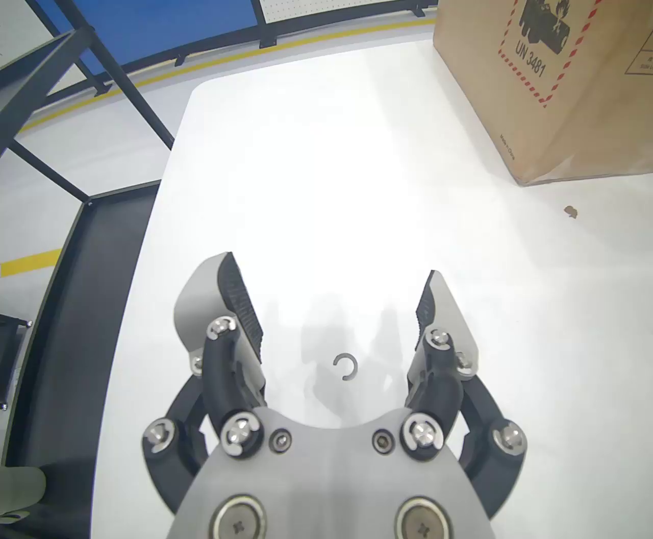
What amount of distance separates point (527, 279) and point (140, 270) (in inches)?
13.87

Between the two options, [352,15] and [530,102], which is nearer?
[530,102]

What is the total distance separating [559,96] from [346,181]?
0.599 feet

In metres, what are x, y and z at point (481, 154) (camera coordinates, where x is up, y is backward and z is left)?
(0.121, -0.250, -0.154)

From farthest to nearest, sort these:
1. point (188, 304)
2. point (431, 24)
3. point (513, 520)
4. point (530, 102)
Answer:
point (431, 24) → point (530, 102) → point (513, 520) → point (188, 304)

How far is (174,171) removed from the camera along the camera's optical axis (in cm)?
29.9

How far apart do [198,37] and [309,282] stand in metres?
2.528

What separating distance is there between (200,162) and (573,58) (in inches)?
14.41

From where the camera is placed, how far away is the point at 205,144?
31.4 centimetres

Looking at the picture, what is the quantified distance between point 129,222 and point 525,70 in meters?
0.831

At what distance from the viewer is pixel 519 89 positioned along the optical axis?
0.201 metres

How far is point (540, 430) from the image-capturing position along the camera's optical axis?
144 mm

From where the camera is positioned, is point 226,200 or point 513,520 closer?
point 513,520

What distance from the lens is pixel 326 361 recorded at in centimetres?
18.1

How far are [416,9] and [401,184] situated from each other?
7.884 feet

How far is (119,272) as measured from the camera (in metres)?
0.557

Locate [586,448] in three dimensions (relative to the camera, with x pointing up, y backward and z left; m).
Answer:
(-0.114, -0.135, -0.160)

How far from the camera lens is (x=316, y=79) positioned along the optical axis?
346 millimetres

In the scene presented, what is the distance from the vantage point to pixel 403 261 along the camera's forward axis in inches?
8.22

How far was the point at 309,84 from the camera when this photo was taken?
0.344m

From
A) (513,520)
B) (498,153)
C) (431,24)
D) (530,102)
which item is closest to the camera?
(513,520)

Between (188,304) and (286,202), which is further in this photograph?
(286,202)

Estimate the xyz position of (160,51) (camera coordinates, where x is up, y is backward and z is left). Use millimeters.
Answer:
(1691, -1749, 1356)
